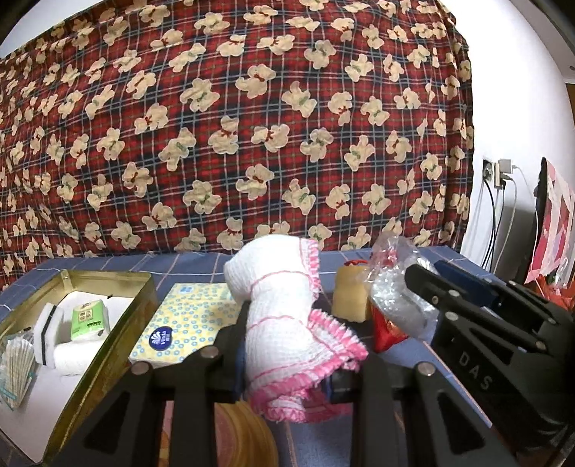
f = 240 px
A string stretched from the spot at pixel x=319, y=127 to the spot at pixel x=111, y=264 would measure 0.526 meters.
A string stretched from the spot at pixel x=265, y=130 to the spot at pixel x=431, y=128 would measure 0.441 meters.
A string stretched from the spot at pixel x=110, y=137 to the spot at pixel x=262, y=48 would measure 0.352 meters.
